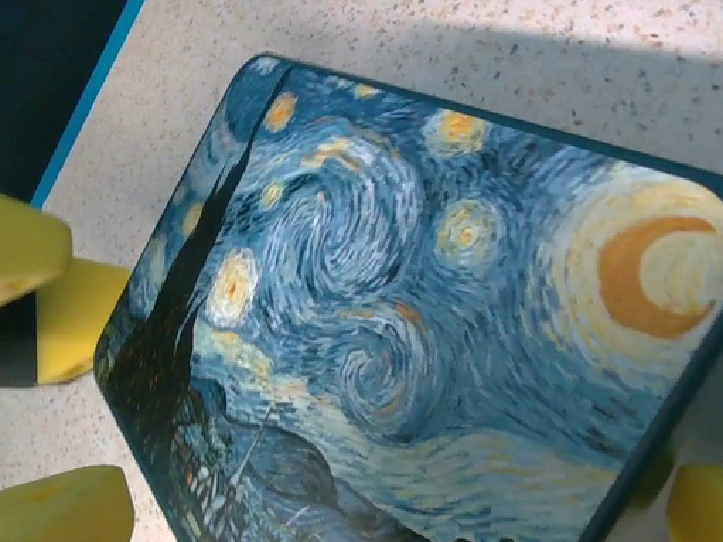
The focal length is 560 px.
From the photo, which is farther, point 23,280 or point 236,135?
point 236,135

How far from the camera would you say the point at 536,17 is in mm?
213

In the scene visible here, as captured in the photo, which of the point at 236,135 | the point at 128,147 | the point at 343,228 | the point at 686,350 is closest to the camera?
the point at 686,350

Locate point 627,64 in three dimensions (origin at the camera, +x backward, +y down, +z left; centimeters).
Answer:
(-18.2, -6.9, -8.9)

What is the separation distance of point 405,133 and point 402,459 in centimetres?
7.3

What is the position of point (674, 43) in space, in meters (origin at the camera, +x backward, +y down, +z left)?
(-0.173, -0.073, -0.100)

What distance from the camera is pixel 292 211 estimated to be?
0.15m

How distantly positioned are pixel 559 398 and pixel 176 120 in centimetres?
37.1

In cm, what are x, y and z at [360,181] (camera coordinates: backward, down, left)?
(-13.6, -2.2, 0.0)

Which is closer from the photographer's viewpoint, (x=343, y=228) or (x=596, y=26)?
(x=343, y=228)

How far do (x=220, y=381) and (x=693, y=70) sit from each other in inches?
6.63

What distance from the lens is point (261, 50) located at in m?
0.35

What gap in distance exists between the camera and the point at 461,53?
234 mm

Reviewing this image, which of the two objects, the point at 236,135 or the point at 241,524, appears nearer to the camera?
the point at 241,524

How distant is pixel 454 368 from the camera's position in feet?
0.34

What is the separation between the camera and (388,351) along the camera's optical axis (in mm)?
115

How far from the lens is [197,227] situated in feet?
0.60

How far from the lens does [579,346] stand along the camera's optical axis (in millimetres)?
89

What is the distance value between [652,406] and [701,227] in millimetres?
29

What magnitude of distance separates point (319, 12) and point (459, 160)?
240 mm

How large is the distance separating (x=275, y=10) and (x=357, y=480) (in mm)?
322

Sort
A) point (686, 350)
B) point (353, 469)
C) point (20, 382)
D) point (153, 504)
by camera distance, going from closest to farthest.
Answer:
1. point (686, 350)
2. point (353, 469)
3. point (20, 382)
4. point (153, 504)

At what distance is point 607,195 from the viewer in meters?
0.09
